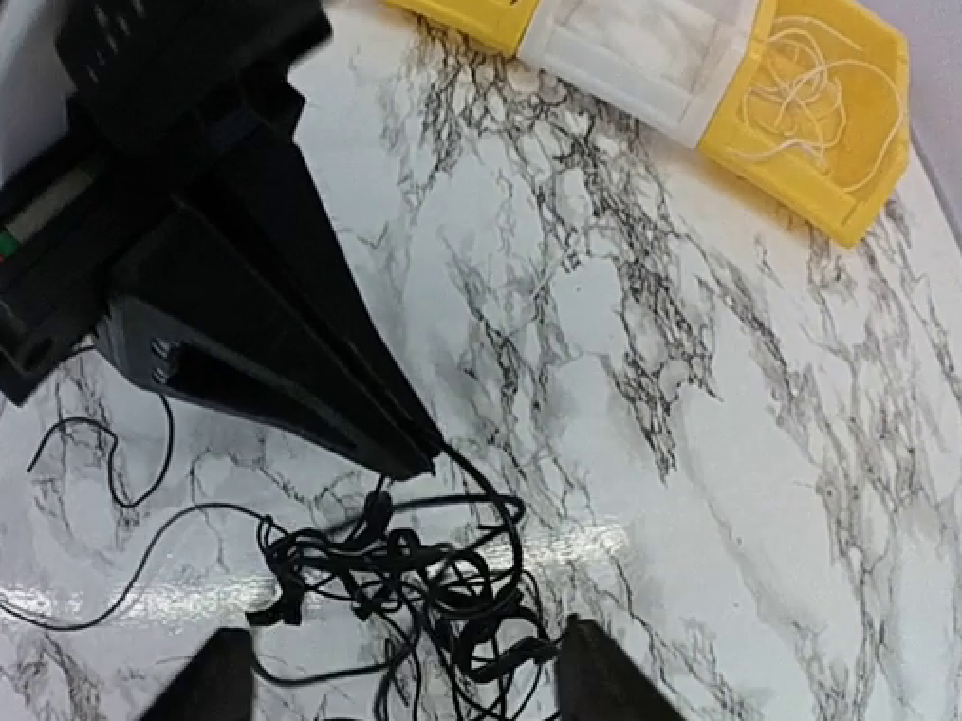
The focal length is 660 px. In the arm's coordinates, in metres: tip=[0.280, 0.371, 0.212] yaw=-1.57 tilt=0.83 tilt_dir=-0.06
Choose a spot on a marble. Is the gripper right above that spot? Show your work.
Marble: pixel (748, 424)
Where the gripper would land: (376, 600)
Gap right in the image ≈ 0.202 m
Gap up in the image ≈ 0.079 m
Image right, in the arm's axes = (cos(yaw), sin(yaw)) = (cos(-1.57), sin(-1.57)) = (0.001, -1.000)
Image up, in the arm's axes = (-sin(yaw), cos(yaw)) = (1.000, 0.001)
Move = gap right * image right + gap up * image up = 0.202 * (0.001, -1.000) + 0.079 * (1.000, 0.001) = (0.079, -0.202) m
Goal = tip + move = (0.280, 0.371) + (0.079, -0.202) = (0.359, 0.169) m
Distance to move = sqrt(0.079^2 + (-0.202)^2) = 0.217 m
Lined up (within 0.02 m)? 0.217 >= 0.02, so no
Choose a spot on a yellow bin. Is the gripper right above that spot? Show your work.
Yellow bin: pixel (841, 188)
Where the gripper would land: (376, 600)
Gap right in the image ≈ 0.276 m
Gap up in the image ≈ 0.208 m
Image right, in the arm's axes = (cos(yaw), sin(yaw)) = (cos(-1.57), sin(-1.57)) = (0.001, -1.000)
Image up, in the arm's axes = (-sin(yaw), cos(yaw)) = (1.000, 0.001)
Move = gap right * image right + gap up * image up = 0.276 * (0.001, -1.000) + 0.208 * (1.000, 0.001) = (0.208, -0.276) m
Goal = tip + move = (0.280, 0.371) + (0.208, -0.276) = (0.488, 0.095) m
Distance to move = sqrt(0.208^2 + (-0.276)^2) = 0.346 m
Lined up (within 0.02 m)? 0.346 >= 0.02, so no
